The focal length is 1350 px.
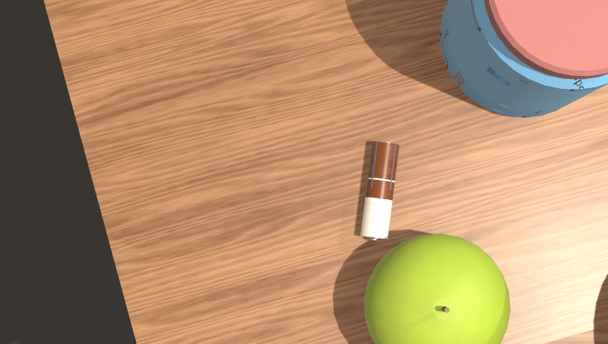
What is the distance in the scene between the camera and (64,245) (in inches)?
56.57

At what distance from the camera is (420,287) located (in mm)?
646

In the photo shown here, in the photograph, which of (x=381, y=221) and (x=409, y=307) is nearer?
(x=409, y=307)

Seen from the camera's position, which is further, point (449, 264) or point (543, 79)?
point (449, 264)

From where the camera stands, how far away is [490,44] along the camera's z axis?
58.5 cm

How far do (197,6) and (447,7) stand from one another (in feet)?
0.435

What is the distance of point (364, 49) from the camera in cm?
71.7

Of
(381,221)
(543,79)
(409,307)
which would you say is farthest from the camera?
(381,221)

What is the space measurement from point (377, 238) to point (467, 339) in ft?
0.262

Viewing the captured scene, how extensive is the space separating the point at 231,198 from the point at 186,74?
70 mm

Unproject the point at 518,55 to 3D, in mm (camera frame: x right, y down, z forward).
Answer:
(91, -49, 574)

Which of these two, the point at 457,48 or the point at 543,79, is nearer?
the point at 543,79

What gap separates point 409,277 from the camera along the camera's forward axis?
650 mm

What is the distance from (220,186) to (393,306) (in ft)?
0.397

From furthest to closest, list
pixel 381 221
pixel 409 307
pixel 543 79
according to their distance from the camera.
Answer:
pixel 381 221 → pixel 409 307 → pixel 543 79

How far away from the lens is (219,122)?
2.343 ft

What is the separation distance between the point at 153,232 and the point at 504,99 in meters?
0.196

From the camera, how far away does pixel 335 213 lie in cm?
71.2

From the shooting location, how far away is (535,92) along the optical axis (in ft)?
1.999

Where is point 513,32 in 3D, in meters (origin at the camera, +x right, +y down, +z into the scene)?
(0.088, -0.058, 0.566)

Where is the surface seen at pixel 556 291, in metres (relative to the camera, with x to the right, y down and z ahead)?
(0.132, 0.063, 0.711)

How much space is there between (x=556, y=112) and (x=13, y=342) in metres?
0.865

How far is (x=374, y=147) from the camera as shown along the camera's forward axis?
2.307 ft
